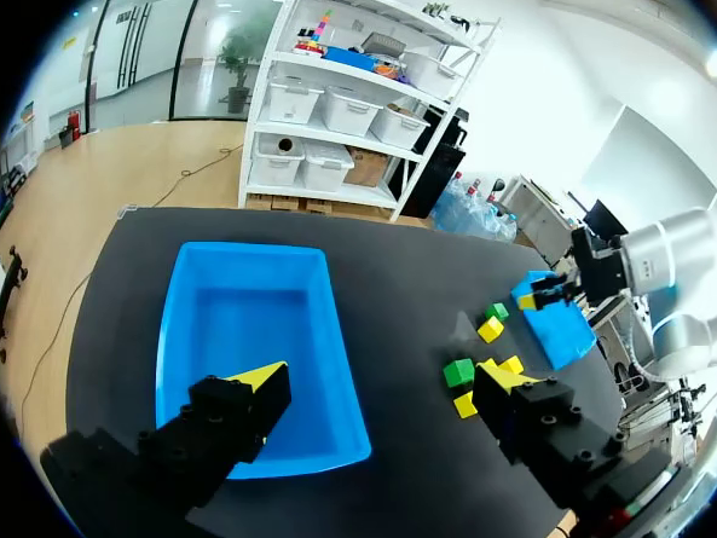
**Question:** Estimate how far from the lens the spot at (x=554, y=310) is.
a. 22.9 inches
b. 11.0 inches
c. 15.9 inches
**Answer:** c

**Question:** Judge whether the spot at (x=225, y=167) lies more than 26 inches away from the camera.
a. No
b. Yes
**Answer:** b

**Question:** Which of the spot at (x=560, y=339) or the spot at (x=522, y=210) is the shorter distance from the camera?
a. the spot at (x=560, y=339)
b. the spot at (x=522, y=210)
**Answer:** a

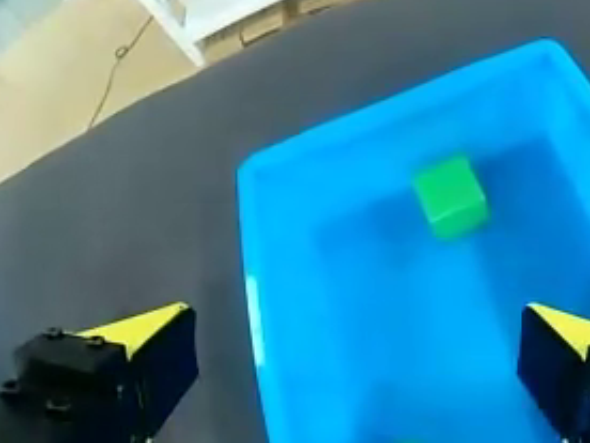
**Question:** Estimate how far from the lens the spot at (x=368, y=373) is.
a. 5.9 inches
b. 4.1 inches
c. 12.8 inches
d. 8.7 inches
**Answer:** d

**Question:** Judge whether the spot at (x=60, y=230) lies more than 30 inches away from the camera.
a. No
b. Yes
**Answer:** a

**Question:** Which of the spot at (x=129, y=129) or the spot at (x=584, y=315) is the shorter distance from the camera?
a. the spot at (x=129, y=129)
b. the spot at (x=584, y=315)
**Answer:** b

